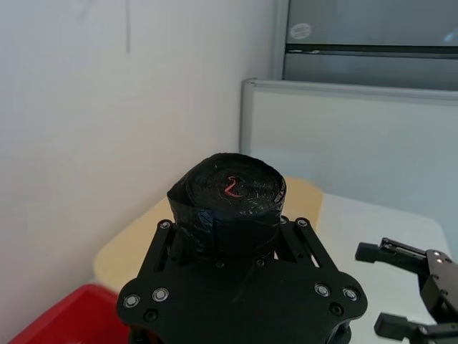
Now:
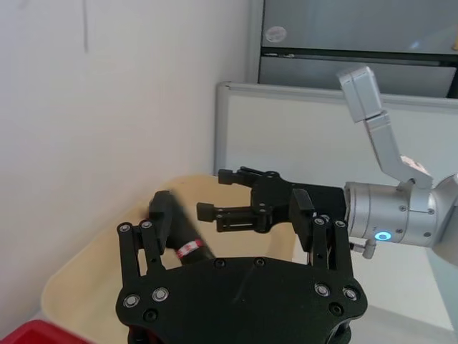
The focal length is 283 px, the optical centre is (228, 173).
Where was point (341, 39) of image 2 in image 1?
[367, 34]
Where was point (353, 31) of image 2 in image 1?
[379, 25]
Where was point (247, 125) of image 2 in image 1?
[271, 120]
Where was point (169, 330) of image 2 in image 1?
on the gripper
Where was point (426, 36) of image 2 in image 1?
out of view
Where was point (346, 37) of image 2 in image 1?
[371, 32]
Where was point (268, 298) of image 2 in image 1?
on the gripper
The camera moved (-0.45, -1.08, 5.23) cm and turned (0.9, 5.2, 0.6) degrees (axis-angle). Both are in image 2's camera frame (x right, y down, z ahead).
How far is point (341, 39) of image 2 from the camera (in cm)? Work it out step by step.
Same point in image 1: (367, 34)
Lens distortion: small
With the camera's turn undone = (367, 34) rotated by (-0.9, -5.2, -0.6) degrees = (334, 43)
Parallax in x = 334 − 341 = -7 px, too small to triangulate
Estimated depth ≈ 97.1 cm
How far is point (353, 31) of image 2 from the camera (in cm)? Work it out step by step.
Same point in image 1: (379, 25)
Lens distortion: small
With the camera's turn undone = (379, 25) rotated by (-0.9, -5.2, -0.6) degrees = (345, 35)
Parallax in x = 345 − 353 = -8 px, too small to triangulate
Estimated depth ≈ 95.4 cm
